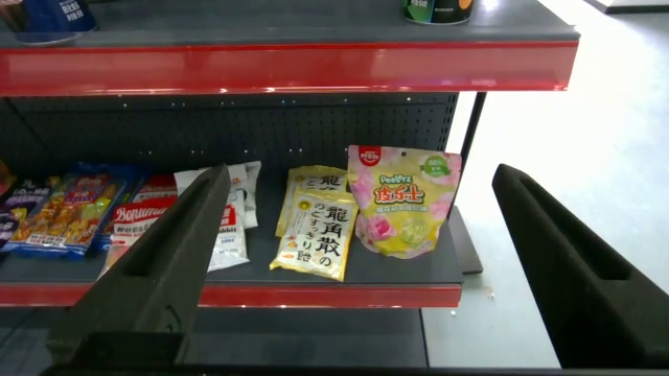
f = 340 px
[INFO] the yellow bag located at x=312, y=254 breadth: 0.122 m
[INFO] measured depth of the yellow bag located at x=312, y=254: 0.600 m
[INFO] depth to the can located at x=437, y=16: 0.291 m
